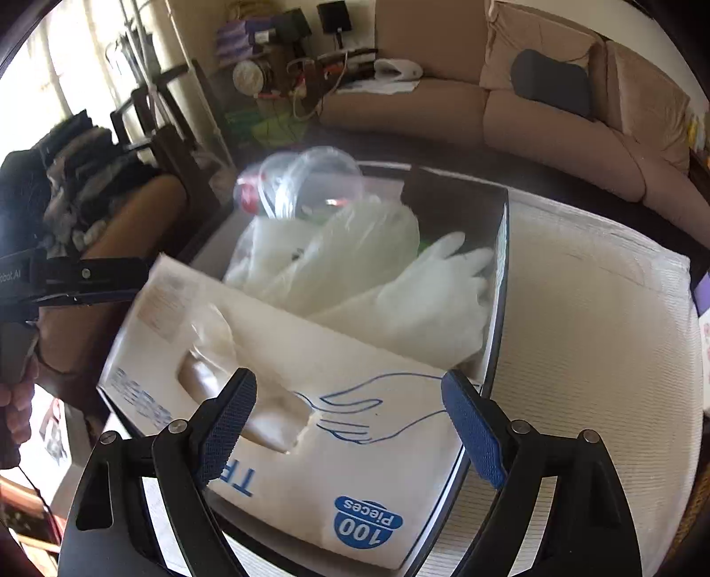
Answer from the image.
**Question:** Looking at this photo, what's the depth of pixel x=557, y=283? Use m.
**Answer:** 0.271

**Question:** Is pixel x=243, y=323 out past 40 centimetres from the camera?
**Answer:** no

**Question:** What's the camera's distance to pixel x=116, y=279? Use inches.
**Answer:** 4.3

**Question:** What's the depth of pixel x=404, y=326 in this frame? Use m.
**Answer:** 0.171

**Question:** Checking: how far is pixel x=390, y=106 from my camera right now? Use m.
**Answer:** 0.752

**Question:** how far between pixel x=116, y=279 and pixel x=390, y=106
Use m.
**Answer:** 0.933

